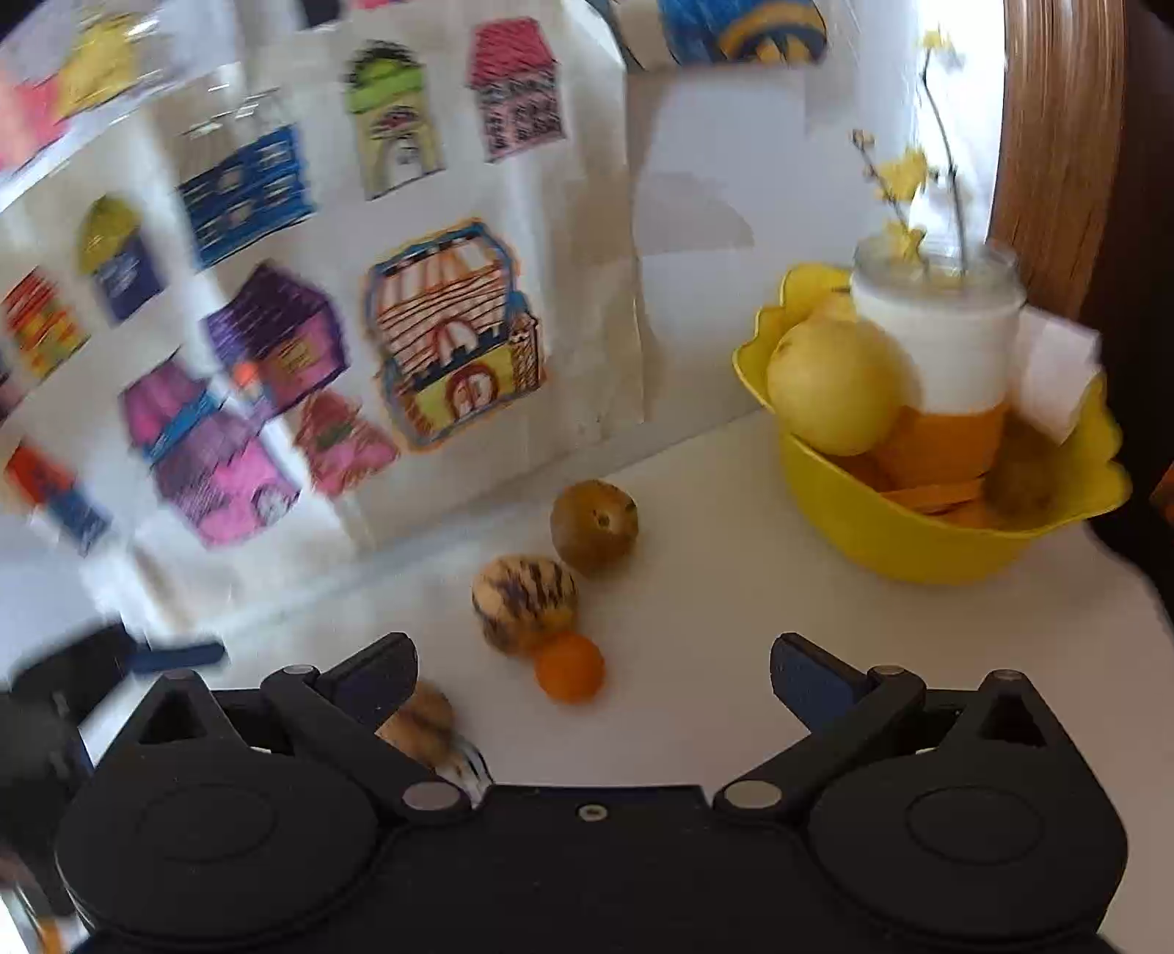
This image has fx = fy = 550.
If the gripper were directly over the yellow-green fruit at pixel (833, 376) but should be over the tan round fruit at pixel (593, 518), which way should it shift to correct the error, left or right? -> left
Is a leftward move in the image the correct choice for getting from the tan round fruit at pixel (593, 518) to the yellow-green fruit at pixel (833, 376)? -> no
